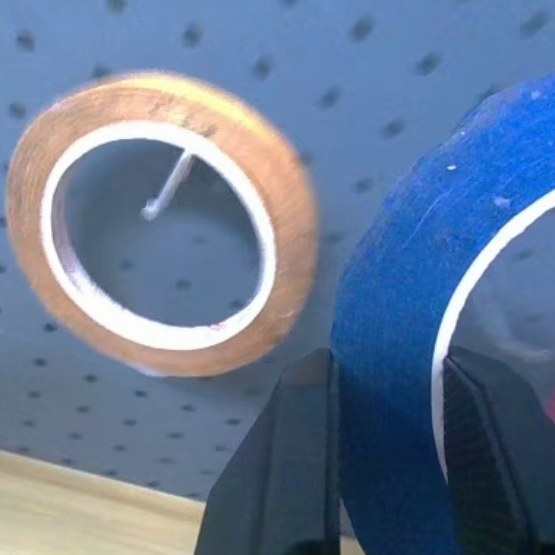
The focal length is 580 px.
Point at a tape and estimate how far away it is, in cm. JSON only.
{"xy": [172, 109], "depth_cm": 17.1}
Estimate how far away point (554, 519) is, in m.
0.063
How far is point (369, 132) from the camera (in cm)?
20.4
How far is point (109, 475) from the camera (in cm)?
32.9
